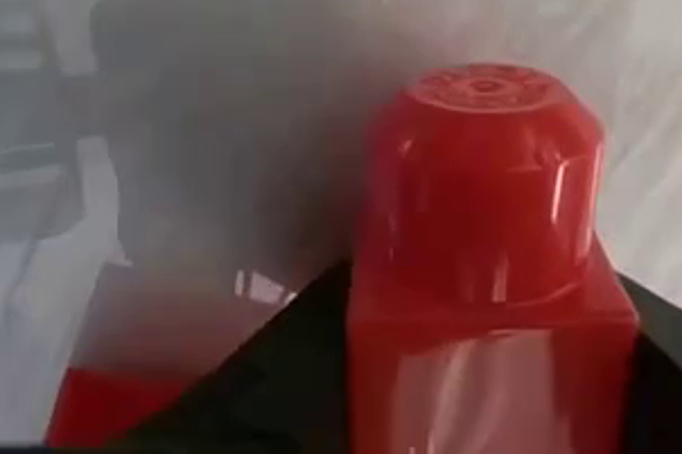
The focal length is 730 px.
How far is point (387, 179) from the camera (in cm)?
8.2
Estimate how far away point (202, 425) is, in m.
0.06
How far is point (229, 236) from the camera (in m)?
0.11
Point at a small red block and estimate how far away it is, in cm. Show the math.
Position in the image: (479, 342)
Edge pixels: (348, 316), (635, 316)
Apparent size = 635 - 348 = 287 px
Real size ≈ 3.1 cm
Distance from the camera = focal length · real size / apparent size = 730 · 3.1 / 287 = 7.9 cm
